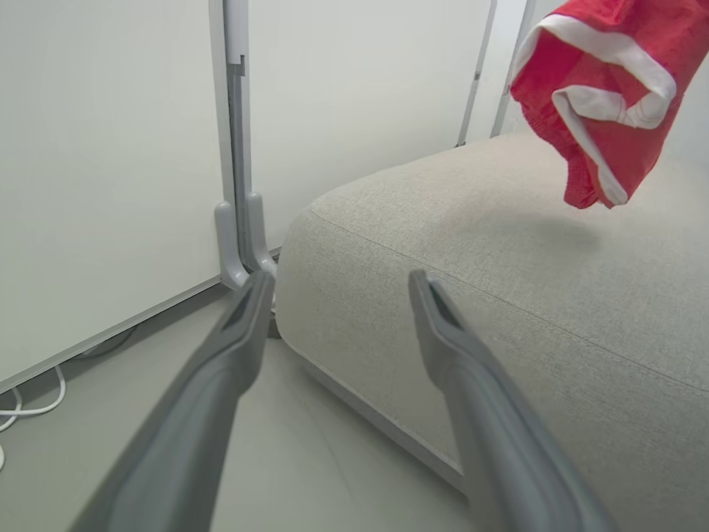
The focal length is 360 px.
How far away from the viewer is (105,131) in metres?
0.495

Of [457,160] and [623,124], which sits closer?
[623,124]

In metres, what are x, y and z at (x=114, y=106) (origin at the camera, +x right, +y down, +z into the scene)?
(-0.339, -0.225, 0.491)

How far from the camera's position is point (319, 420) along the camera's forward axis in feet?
1.981

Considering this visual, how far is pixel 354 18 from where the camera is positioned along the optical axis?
77.7cm

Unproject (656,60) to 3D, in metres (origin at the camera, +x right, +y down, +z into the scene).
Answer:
(0.235, -0.159, 0.266)

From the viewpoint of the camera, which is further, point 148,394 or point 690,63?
point 148,394

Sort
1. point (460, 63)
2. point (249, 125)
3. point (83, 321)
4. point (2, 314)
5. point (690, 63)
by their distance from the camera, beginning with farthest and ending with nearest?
point (460, 63), point (249, 125), point (83, 321), point (2, 314), point (690, 63)

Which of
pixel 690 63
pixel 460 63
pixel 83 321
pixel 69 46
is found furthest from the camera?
pixel 460 63

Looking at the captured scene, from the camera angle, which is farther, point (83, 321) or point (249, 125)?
point (249, 125)

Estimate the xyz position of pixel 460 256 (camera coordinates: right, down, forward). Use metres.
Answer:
(0.115, -0.011, 0.391)

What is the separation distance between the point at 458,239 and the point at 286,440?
409mm

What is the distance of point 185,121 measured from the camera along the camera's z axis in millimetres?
584

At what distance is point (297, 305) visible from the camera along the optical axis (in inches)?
20.67

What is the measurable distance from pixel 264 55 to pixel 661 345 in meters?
0.717

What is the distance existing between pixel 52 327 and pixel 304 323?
0.392 meters

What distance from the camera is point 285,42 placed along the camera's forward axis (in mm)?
671

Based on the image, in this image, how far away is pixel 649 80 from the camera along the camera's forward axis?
26.7 centimetres

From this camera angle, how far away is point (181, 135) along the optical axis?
0.588 m

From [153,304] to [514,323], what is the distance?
0.622m

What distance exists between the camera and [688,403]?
0.275 m

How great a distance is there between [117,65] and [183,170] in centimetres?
18.2

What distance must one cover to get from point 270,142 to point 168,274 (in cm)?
33.4
